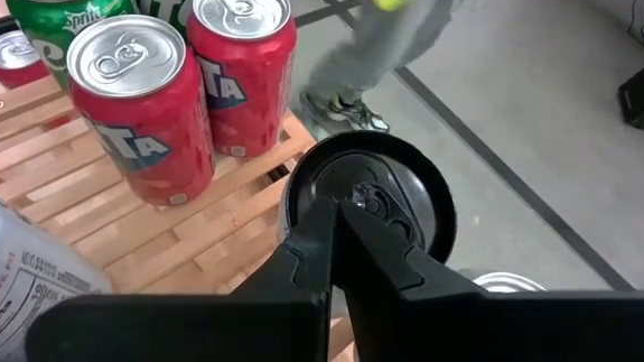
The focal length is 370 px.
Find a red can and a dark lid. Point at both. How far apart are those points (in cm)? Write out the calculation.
Red can: pixel (133, 68), depth ~ 17.2 cm
Dark lid: pixel (365, 167), depth ~ 13.2 cm
Gap across the image ~ 11.3 cm
Depth gap = 17.2 - 13.2 = 4.0 cm
Total distance = sqrt(gap across the image**2 + depth gap**2) = sqrt(11.3**2 + 4.0**2) = 12.0 cm
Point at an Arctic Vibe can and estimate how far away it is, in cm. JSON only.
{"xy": [16, 271], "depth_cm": 10.9}
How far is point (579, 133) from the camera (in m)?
1.724
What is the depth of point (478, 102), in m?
1.760
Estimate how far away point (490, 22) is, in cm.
207.6
